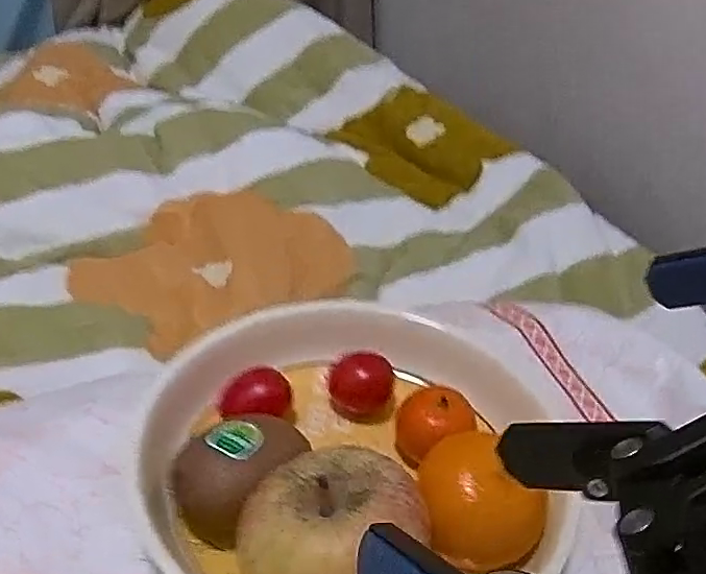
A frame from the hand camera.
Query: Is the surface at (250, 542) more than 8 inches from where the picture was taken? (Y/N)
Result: Y
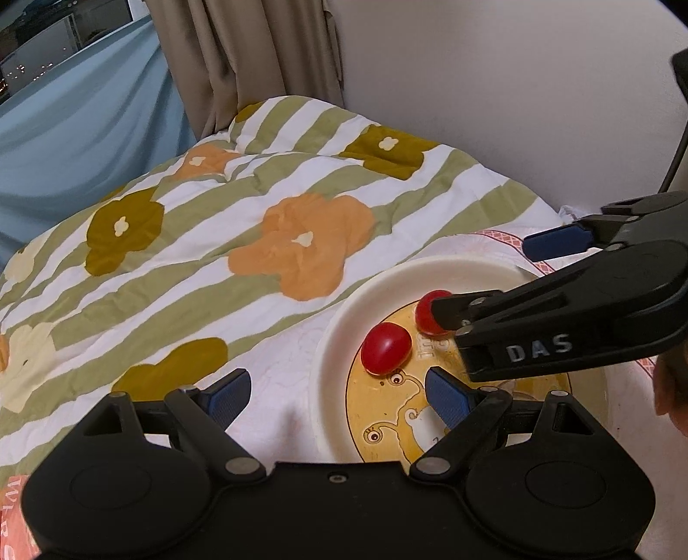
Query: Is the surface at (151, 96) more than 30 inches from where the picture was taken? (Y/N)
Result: Y
